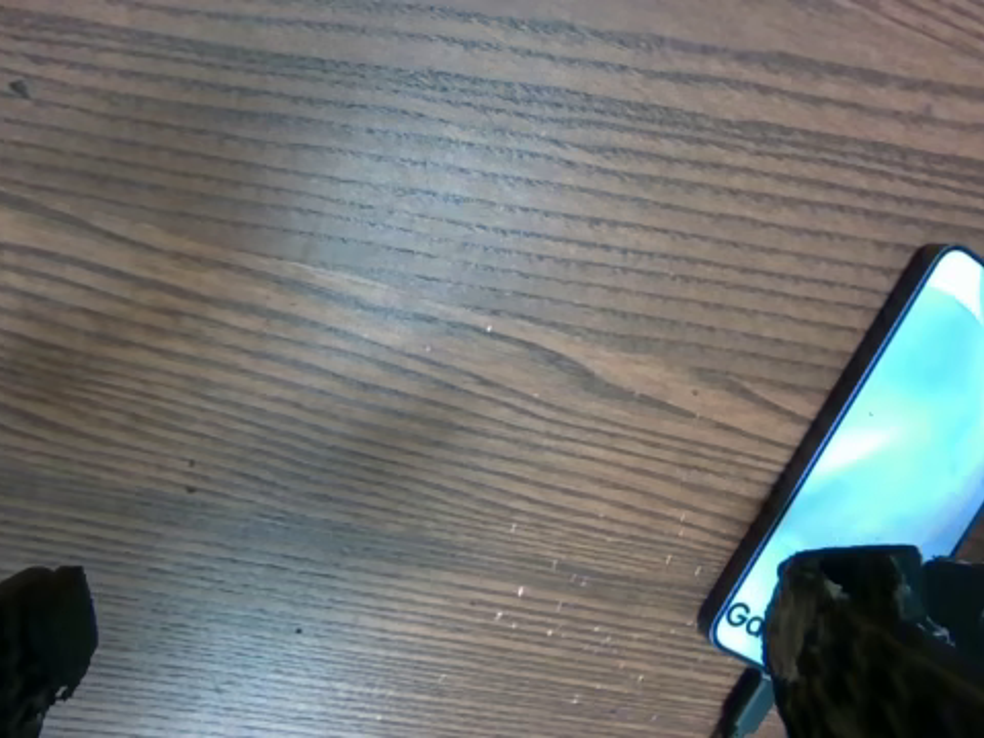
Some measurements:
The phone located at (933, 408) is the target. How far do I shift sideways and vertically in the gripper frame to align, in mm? Shift 185 mm right and 40 mm down.
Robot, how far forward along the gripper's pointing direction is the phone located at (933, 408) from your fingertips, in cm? The phone located at (933, 408): 12.8 cm.
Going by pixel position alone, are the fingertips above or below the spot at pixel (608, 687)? In the picture, the fingertips are above the spot at pixel (608, 687).
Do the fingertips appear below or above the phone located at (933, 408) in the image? In the image, the fingertips are below the phone located at (933, 408).
